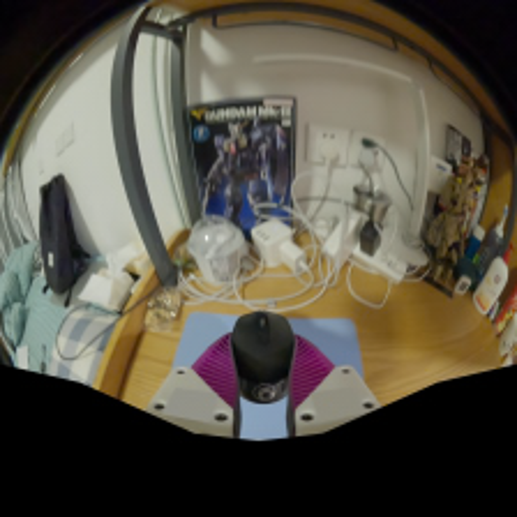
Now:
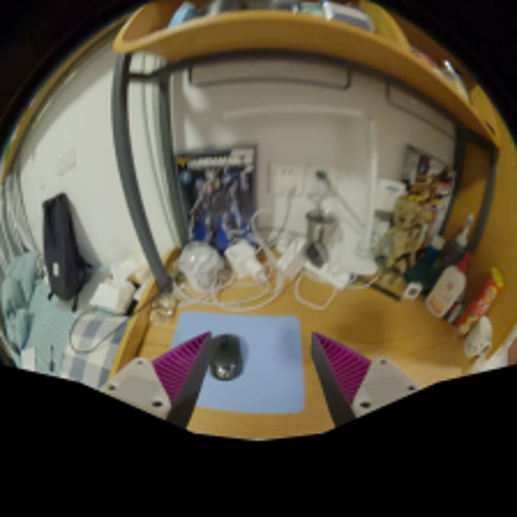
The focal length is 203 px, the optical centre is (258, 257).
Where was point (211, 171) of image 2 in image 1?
[235, 125]
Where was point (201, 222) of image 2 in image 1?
[219, 194]
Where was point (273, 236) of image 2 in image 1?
[310, 215]
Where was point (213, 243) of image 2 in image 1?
[235, 220]
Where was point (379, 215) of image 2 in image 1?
[429, 197]
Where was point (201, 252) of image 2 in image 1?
[220, 230]
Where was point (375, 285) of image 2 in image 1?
[427, 278]
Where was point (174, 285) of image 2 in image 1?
[180, 275]
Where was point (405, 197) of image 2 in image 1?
[453, 178]
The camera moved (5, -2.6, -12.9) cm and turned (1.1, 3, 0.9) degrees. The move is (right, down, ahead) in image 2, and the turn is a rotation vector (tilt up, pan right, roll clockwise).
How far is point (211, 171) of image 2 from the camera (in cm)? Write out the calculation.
In image 1: (235, 125)
Lens distortion: too large to triangulate
Depth by eye ~ 42.1 cm
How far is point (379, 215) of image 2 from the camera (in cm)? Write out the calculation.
In image 1: (429, 197)
Lens distortion: too large to triangulate
Depth by eye ~ 52.5 cm
